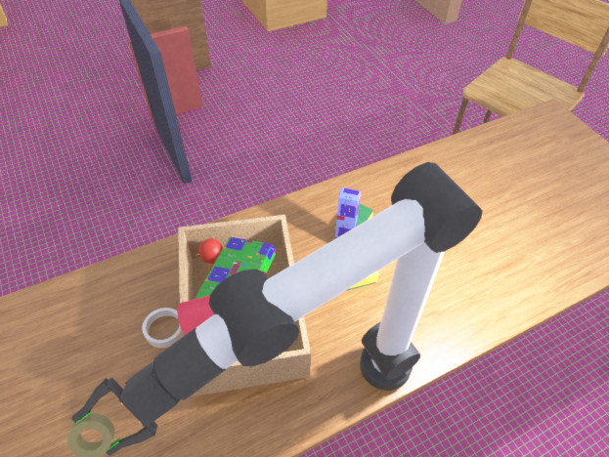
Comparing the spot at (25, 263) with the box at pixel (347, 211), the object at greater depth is the spot at (25, 263).
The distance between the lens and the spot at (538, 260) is 1.34 m.
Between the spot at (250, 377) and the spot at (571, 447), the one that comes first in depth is the spot at (250, 377).
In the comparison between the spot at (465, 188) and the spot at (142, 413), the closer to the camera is the spot at (142, 413).
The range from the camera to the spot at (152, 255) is 1.35 m.
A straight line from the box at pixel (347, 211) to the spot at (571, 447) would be 1.31 m long.
